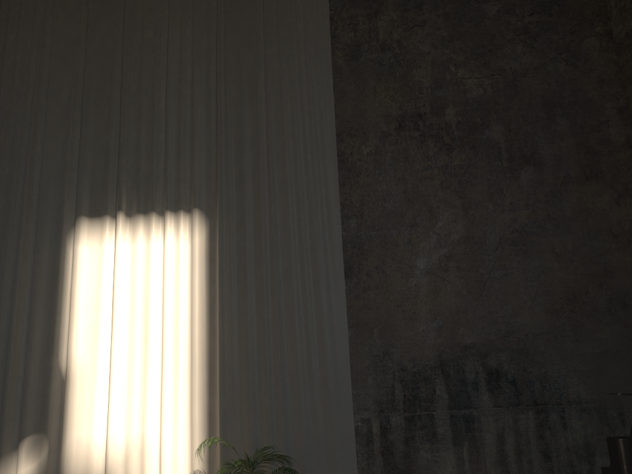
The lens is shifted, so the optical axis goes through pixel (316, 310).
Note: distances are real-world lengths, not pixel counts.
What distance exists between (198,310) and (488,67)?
207 inches

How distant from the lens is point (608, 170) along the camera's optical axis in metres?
7.14

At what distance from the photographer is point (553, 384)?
6.57 metres

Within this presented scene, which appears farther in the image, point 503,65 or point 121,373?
point 503,65

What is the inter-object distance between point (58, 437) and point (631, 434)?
6218 mm

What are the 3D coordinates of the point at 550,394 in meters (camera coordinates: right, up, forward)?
(2.82, -1.02, 6.54)

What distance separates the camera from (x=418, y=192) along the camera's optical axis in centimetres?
727

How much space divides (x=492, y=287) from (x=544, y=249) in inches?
33.4

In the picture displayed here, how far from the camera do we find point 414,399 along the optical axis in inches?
262

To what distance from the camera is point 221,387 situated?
6.60 meters

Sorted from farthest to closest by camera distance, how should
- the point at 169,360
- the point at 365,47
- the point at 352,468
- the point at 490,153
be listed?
the point at 365,47 > the point at 490,153 > the point at 169,360 > the point at 352,468

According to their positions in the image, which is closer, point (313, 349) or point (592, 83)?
point (313, 349)

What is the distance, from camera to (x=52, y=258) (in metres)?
7.27

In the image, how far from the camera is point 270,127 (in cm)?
743

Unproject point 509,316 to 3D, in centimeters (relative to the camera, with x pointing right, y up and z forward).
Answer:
(242, -7, 680)

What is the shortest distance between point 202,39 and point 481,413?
255 inches

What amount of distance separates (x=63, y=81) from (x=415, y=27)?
5177 millimetres

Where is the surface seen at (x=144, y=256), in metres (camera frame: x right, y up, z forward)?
(-2.28, 0.71, 7.18)

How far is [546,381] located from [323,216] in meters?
3.45

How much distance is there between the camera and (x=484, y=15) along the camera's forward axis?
25.6 feet

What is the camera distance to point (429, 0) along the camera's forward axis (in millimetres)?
7939

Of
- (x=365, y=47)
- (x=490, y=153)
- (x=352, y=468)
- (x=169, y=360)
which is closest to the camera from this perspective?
(x=352, y=468)

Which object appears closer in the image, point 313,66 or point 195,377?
point 195,377
